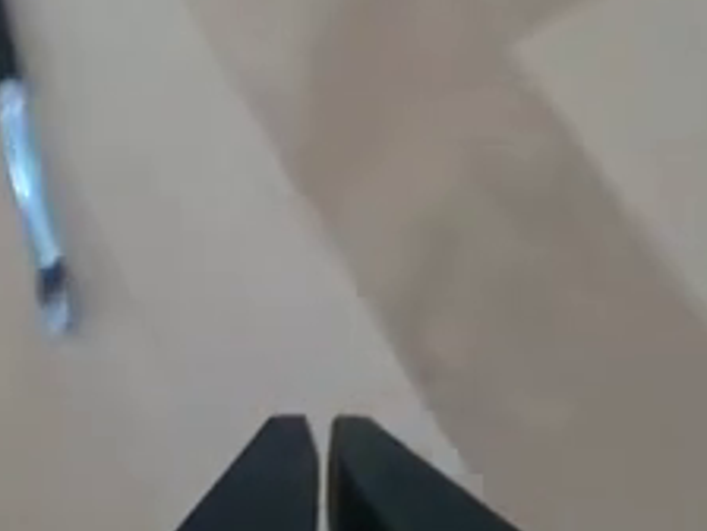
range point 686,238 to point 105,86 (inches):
4.4
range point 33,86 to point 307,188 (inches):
2.4
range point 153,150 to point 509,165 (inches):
2.6
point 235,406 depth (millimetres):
178
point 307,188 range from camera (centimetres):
19.2
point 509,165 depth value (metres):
0.191
